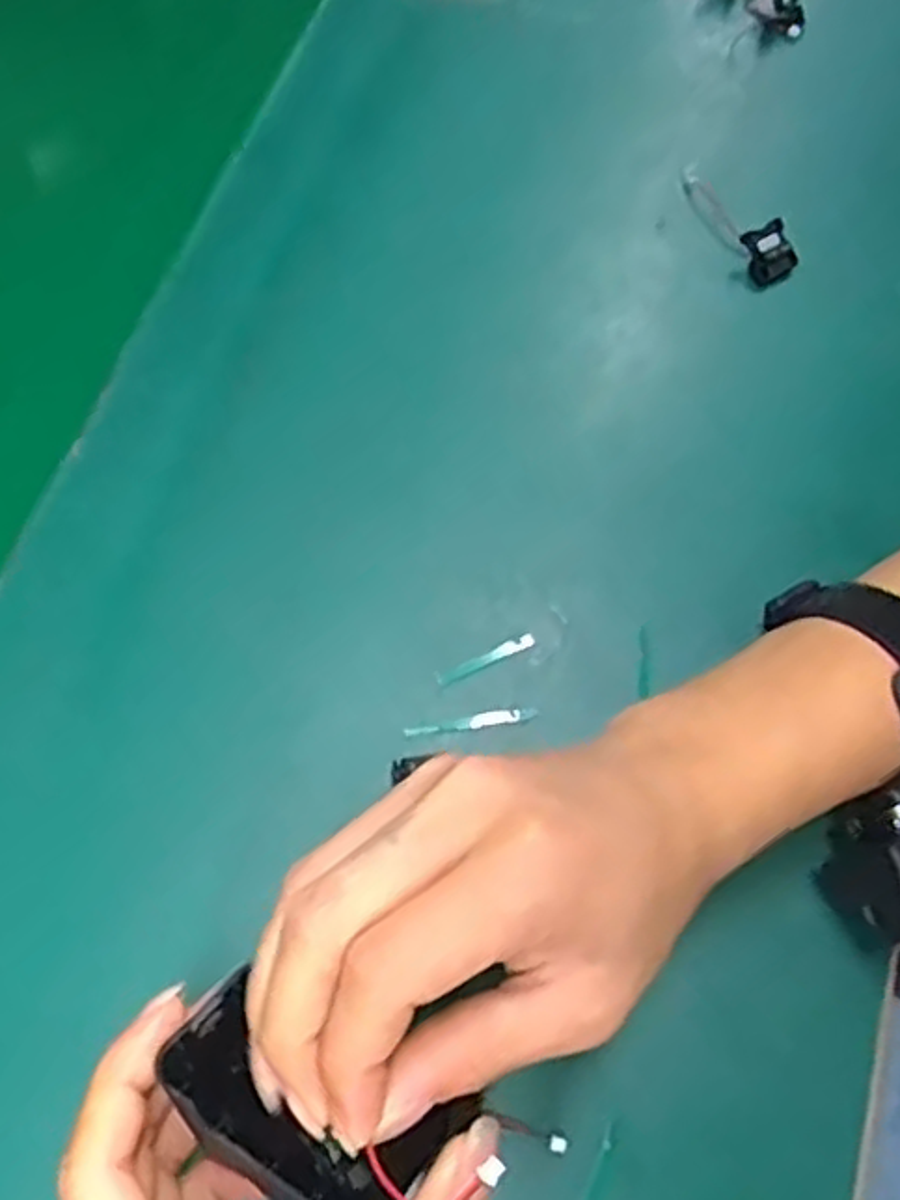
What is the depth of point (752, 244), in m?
0.47
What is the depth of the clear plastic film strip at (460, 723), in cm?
37.8
